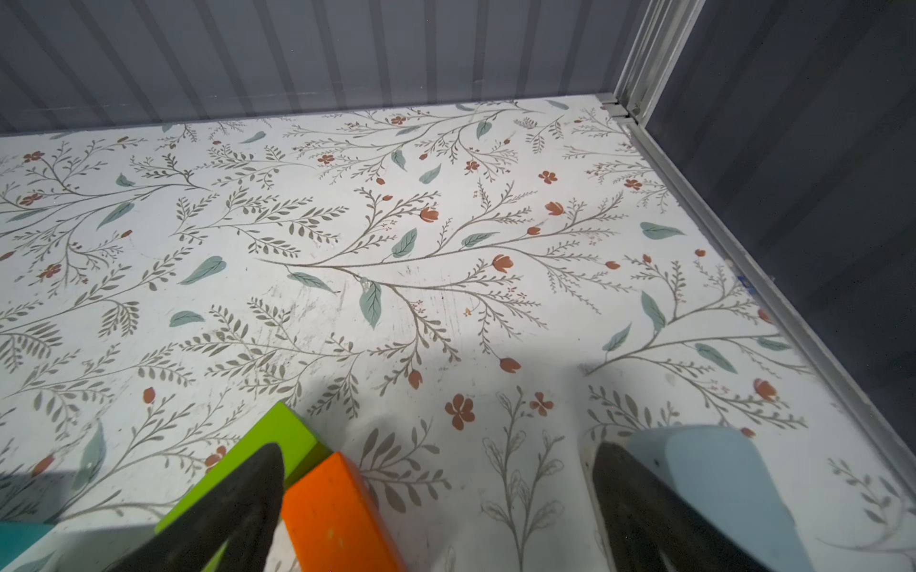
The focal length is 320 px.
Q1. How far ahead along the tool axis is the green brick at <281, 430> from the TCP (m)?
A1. 0.040 m.

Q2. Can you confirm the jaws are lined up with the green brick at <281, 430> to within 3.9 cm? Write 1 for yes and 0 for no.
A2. 0

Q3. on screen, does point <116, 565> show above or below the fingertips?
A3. Below.

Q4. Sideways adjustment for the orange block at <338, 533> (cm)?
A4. 4.1 cm to the left.

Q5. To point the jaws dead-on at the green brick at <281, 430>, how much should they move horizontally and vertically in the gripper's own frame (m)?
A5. 0.075 m to the left; 0.035 m down.

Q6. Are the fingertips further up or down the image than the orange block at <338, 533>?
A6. Up.

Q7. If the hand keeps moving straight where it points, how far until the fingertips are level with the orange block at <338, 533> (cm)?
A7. 0.8 cm.

